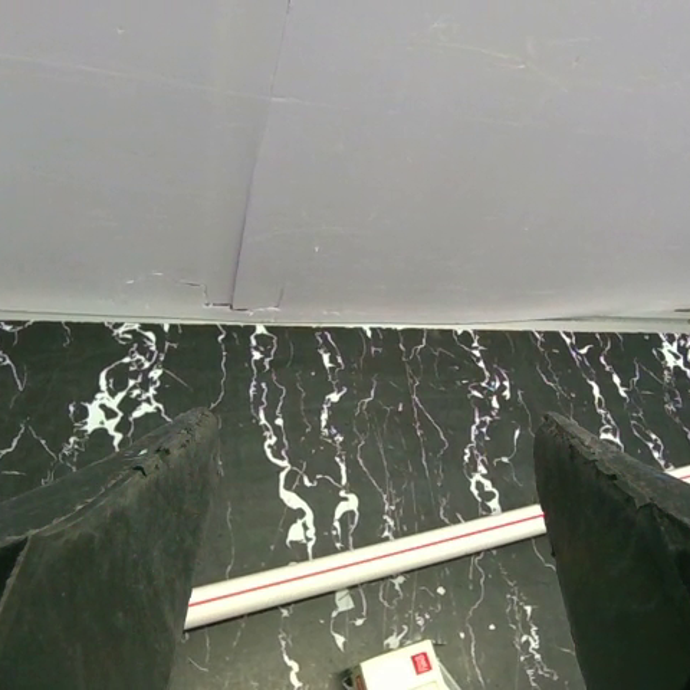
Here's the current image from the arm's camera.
The axial distance from the jaws to the shared white plastic pipe at (245, 595) is 6.2 cm.
To line up with the shared white plastic pipe at (245, 595), the gripper must shift left.
